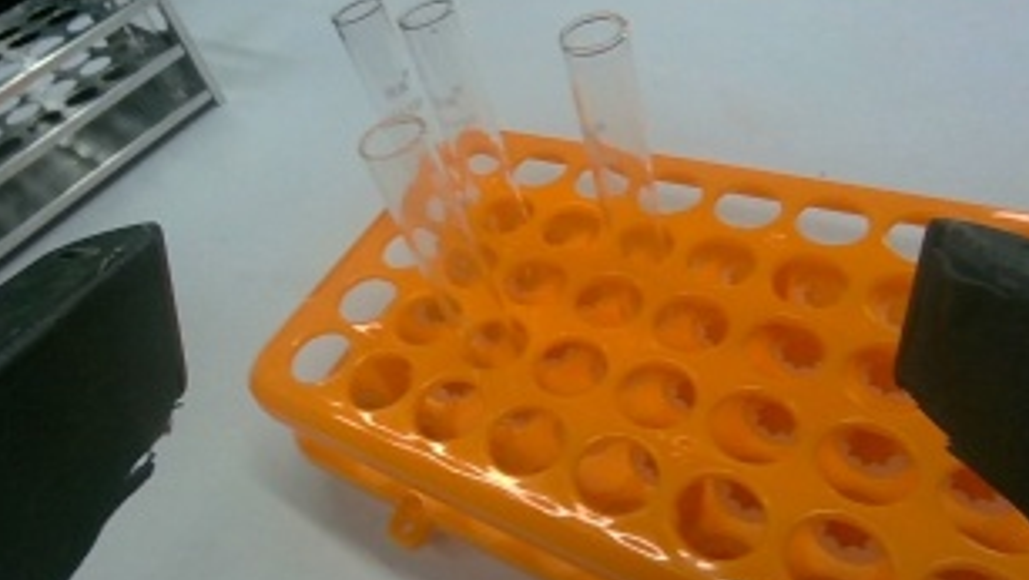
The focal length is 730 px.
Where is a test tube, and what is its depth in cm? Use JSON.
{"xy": [598, 51], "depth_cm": 15.4}
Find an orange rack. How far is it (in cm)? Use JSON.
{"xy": [682, 450], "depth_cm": 15.9}
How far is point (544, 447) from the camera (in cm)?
17.0
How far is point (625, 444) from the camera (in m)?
0.165
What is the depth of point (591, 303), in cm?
19.6
